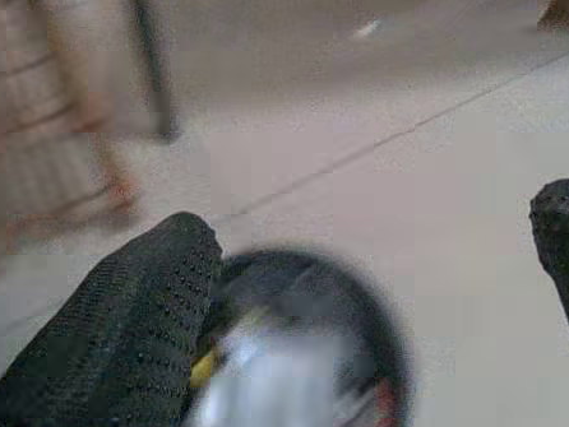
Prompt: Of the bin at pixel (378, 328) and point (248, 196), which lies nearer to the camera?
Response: the bin at pixel (378, 328)

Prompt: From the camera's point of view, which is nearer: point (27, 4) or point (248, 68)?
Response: point (27, 4)

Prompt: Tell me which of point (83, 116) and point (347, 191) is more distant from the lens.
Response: point (347, 191)

